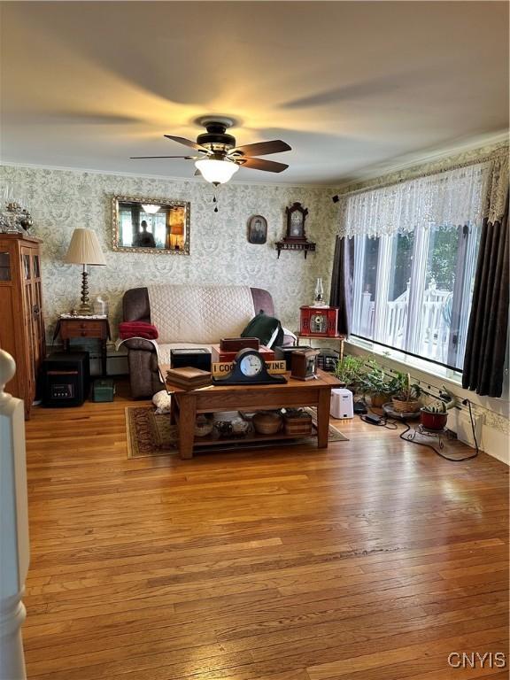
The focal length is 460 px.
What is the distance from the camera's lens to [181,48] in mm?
2098

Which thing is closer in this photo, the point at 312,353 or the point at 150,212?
the point at 312,353

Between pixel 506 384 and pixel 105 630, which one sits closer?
pixel 105 630

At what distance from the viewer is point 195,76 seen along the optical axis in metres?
2.40

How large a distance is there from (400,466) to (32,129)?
3730 mm

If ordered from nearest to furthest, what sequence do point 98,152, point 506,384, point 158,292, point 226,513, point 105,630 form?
point 105,630 < point 226,513 < point 506,384 < point 98,152 < point 158,292

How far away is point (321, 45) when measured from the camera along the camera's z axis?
2029 millimetres

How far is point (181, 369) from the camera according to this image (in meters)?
3.45

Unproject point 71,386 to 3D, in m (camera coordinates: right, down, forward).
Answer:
(-1.75, 0.44, 4.43)

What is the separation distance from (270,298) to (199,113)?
2.98m

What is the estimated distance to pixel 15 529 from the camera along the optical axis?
78 centimetres

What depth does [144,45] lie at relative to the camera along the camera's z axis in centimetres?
208

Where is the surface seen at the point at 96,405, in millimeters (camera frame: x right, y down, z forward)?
(-1549, 643, 4527)

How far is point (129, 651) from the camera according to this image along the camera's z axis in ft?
5.64

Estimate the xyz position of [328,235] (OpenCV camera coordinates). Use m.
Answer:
(0.96, -1.37, 6.05)

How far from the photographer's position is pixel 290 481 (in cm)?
307

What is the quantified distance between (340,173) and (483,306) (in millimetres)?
2305

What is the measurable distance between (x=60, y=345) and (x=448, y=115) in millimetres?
4415

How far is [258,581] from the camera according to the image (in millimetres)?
2111

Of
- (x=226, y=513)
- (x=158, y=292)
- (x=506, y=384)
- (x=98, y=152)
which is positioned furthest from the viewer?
(x=158, y=292)

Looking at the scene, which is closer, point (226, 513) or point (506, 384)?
point (226, 513)

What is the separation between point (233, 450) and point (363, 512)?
3.79ft

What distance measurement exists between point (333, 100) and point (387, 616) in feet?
8.77
